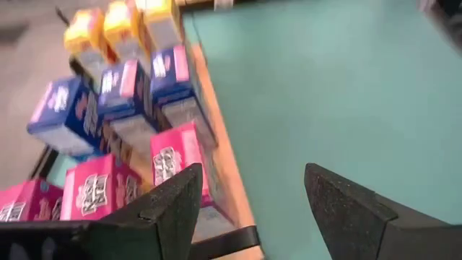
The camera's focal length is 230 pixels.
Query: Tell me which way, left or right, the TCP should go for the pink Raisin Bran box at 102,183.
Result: left
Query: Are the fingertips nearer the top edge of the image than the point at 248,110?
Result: no
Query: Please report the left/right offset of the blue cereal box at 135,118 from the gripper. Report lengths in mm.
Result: 114 millimeters left
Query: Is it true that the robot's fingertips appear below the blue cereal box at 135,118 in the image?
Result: yes
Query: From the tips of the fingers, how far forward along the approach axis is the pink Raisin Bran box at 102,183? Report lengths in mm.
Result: 60 millimeters
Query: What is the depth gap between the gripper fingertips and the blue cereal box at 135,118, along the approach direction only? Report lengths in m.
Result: 0.141 meters
